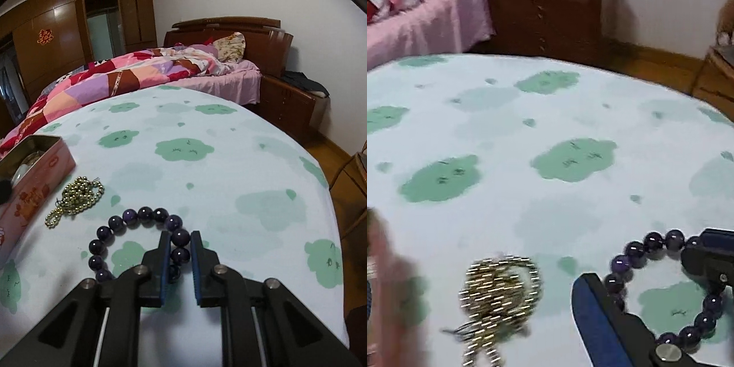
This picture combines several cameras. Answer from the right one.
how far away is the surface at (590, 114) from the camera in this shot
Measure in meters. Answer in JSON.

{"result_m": 0.334}

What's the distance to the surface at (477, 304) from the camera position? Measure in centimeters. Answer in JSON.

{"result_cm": 19.1}

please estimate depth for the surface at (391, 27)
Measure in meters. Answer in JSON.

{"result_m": 1.029}

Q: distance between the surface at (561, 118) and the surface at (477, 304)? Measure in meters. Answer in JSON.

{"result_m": 0.195}

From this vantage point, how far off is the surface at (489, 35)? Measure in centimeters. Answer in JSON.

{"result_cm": 154.3}

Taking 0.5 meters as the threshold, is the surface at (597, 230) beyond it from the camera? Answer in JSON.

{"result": false}

